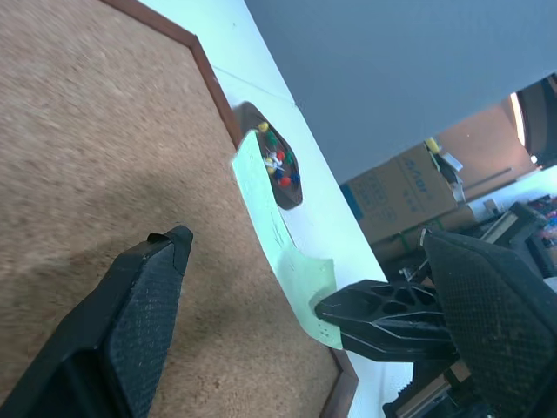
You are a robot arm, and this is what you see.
**How far into the scene is the spot at (191, 359), counting from the camera?**
131 millimeters.

**Estimate how far from the lens the spot at (74, 177) is.**
122 millimeters.

**What's nearer the camera in this picture, the spot at (271, 295) or the spot at (349, 171)?**
The spot at (271, 295).

**Can you tell if the spot at (11, 347) is closer to the camera than the spot at (534, 24)? (Y/N)**
Y.

